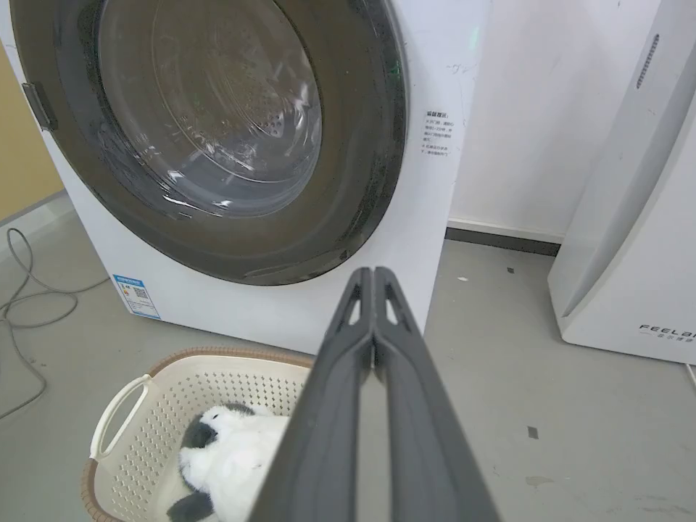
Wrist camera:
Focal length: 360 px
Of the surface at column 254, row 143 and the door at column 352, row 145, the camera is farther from the surface at column 254, row 143.
